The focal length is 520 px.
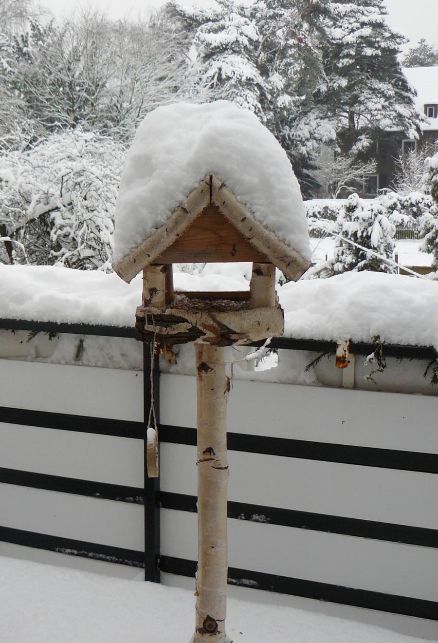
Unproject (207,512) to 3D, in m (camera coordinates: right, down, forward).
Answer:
(-0.03, 0.46, 1.25)

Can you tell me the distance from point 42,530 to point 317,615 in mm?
1186

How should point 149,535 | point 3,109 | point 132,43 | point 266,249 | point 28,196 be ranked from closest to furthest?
1. point 266,249
2. point 149,535
3. point 28,196
4. point 3,109
5. point 132,43

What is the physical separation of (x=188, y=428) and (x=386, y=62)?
63.4ft

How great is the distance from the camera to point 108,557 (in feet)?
7.01

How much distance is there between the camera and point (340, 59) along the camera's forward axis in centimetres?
1759

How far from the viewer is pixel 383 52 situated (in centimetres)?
1773

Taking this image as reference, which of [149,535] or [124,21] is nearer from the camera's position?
[149,535]

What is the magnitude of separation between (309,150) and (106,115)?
10.1 metres

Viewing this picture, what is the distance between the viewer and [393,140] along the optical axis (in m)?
18.7

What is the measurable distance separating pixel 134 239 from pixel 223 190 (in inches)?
8.8

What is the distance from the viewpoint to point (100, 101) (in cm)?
852

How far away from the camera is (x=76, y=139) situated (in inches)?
232

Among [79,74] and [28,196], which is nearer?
[28,196]

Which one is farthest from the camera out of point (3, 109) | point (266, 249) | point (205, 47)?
point (205, 47)

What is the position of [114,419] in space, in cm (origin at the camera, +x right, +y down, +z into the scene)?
(-43, 40, 210)

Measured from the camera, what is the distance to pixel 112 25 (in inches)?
408

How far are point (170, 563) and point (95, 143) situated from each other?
501 centimetres

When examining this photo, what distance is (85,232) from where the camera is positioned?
5.34 metres

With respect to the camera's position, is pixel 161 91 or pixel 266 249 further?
pixel 161 91

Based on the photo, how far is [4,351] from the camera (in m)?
2.25

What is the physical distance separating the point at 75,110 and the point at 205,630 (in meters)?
8.76

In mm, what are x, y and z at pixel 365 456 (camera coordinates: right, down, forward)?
(513, 472, 1803)
